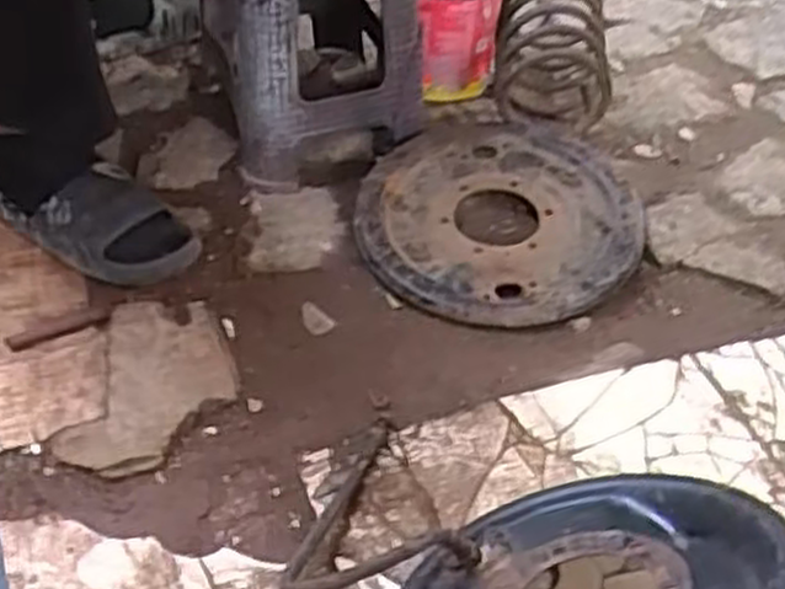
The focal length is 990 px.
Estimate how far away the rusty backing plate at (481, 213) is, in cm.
109.7
